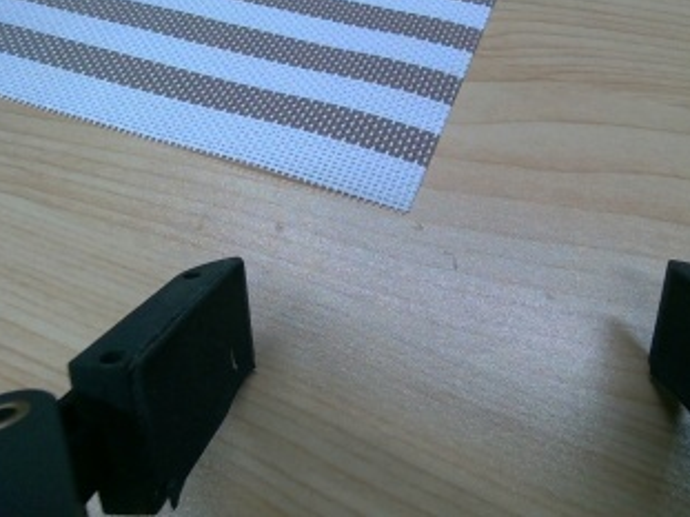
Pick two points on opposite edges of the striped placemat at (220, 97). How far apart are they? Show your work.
True size ~ 12.8 cm
Edges: (3, 97), (453, 97)
Size in the image = 453 - 3 = 450 px
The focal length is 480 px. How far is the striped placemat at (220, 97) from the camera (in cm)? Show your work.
Distance from the camera = focal length * true size / size in the image = 480 * 12.8 / 450 = 13.7 cm
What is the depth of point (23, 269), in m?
0.111
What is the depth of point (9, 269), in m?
0.111
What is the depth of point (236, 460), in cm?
9.1
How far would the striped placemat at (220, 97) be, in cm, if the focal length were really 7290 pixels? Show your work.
Distance from the camera = focal length * true size / size in the image = 7290 * 12.8 / 450 = 207.4 cm
